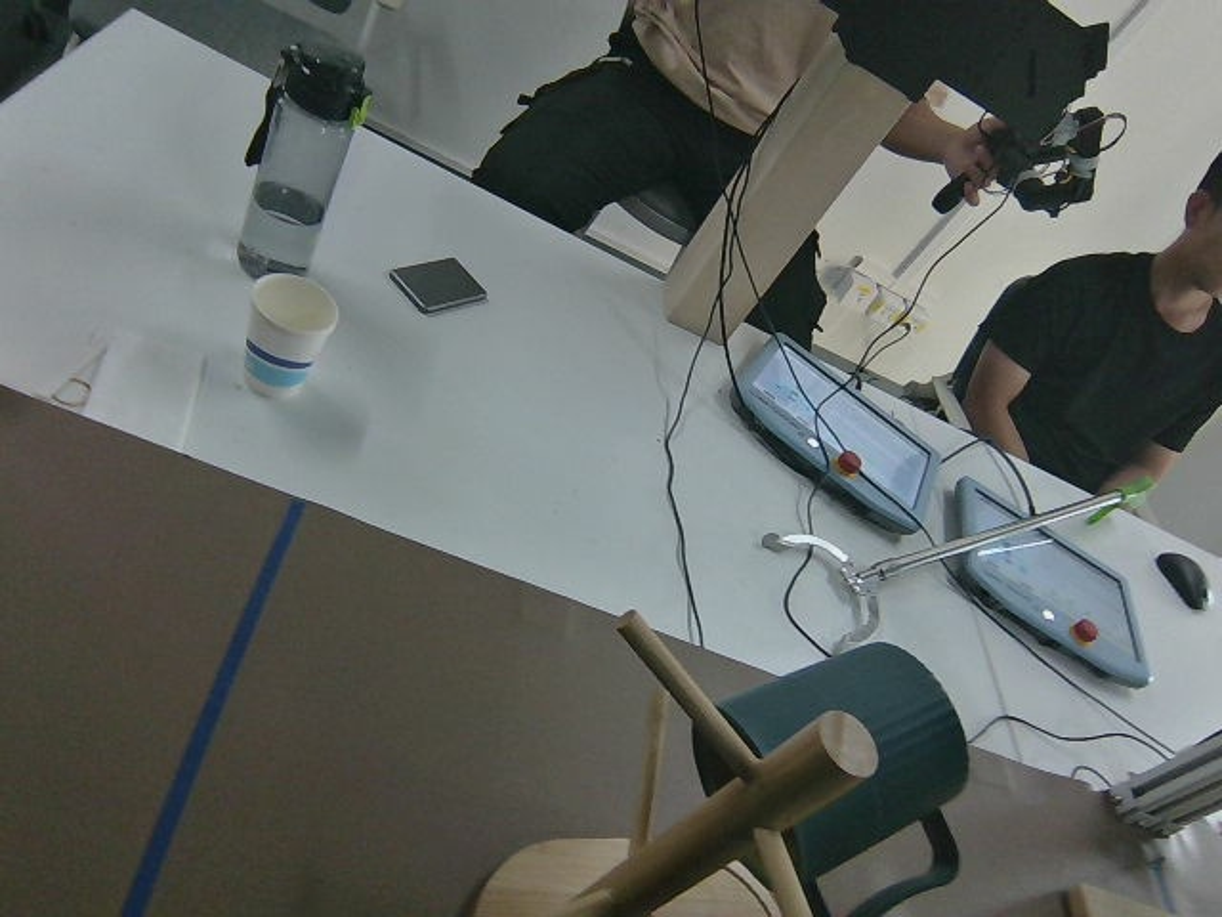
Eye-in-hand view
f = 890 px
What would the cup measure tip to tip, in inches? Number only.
4.3
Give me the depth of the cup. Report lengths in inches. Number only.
30.2
